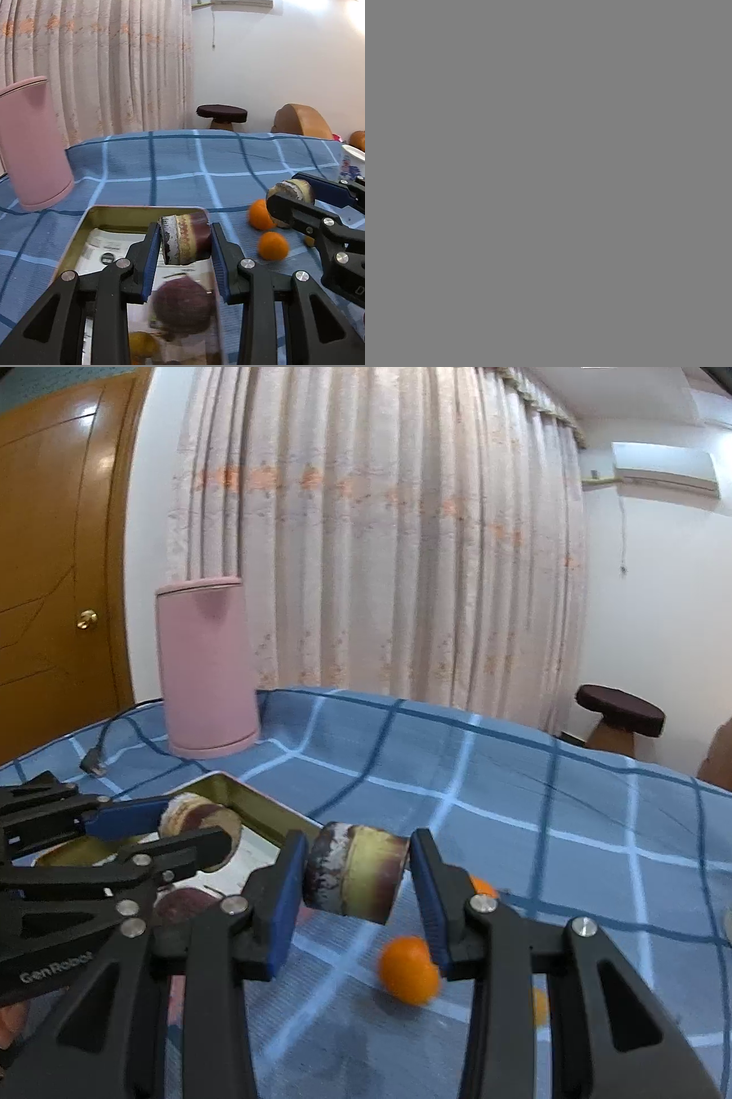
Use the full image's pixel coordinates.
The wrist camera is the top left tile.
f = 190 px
(1) Estimate, in the real 3D scene, the distance from the tin located at [120, 212] to the mottled fruit located at [186, 238].
Solution: Approximately 141 mm.
(2) What is the distance between the camera and the tin located at [120, 212]?
Solution: Its depth is about 222 mm.
(3) For the mottled fruit located at [186, 238], is its width over 40 mm? Reply YES or NO.
Solution: NO.
